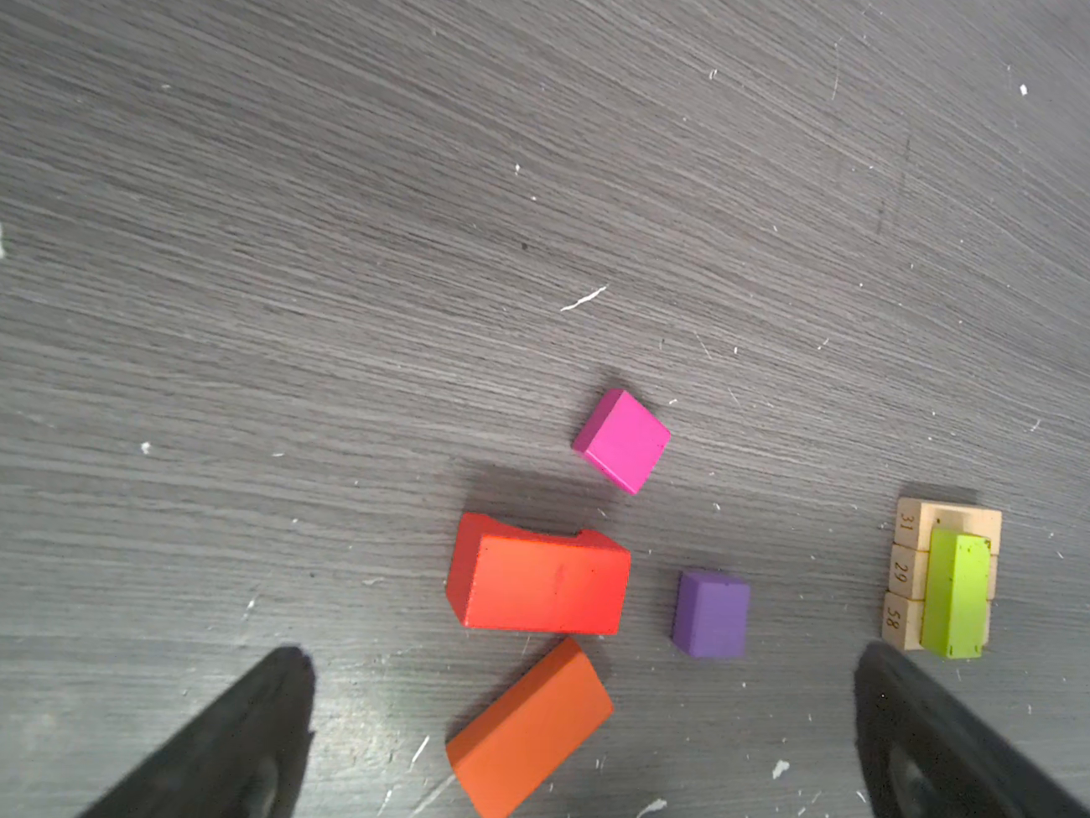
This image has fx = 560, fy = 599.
### If someone behind the camera can't find the magenta cube at pixel [620, 439], should I say check to the right or left of the lime green block at pixel [956, 579]?
left

### Moving your eyes downward from the top of the picture, which do you hit first: the lime green block at pixel [956, 579] or the magenta cube at pixel [620, 439]?
the magenta cube

### In which direction, right or left, would the lime green block at pixel [956, 579] travel across the frame if it were taken away from the middle?
right

